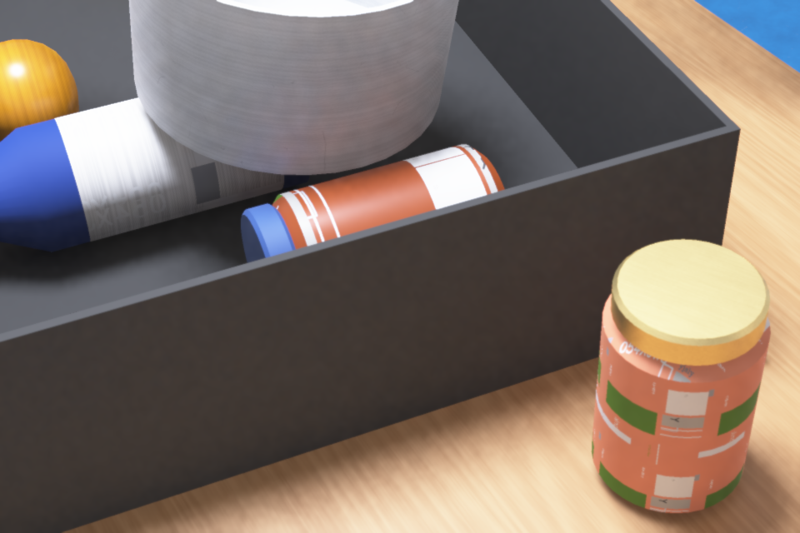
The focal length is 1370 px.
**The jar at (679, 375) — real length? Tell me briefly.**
0.120 meters, roughly.

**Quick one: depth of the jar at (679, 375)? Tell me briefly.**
Its depth is about 0.543 meters.

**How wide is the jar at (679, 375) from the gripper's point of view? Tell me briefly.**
My estimate is 0.066 meters.

